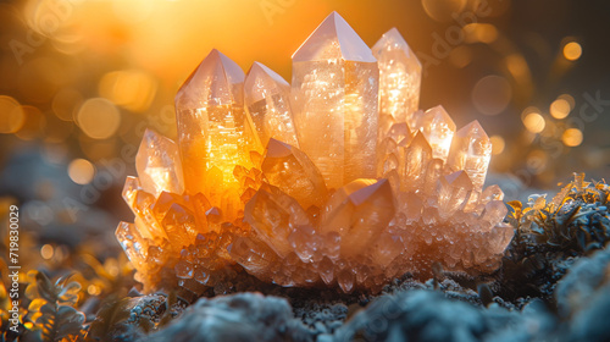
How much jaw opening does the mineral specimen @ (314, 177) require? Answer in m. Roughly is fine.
Just about 0.11 metres.
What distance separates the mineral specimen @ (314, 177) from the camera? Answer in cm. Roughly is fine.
It's 14 centimetres away.
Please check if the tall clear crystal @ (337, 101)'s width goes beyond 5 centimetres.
No
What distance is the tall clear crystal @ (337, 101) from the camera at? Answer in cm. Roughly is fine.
15 centimetres.
